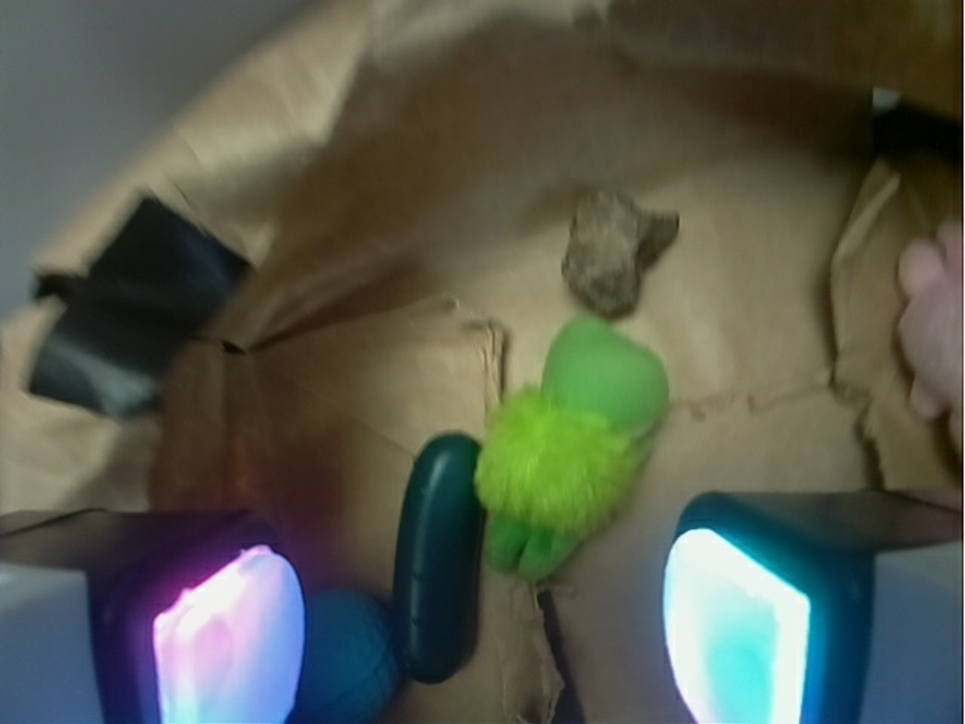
Q1. I'm about to grab the plush toy at (567,444). How wide is it (millimeters)? Reply in plain English.
A1. Approximately 42 mm.

Q2. In the real world, how long is the plush toy at (567,444) (millimeters)? Reply in plain English.
A2. It's about 76 mm long.

Q3. What's the camera's distance to the pink soft toy at (929,267) (millimeters)? Reply in plain English.
A3. Maybe 136 mm.

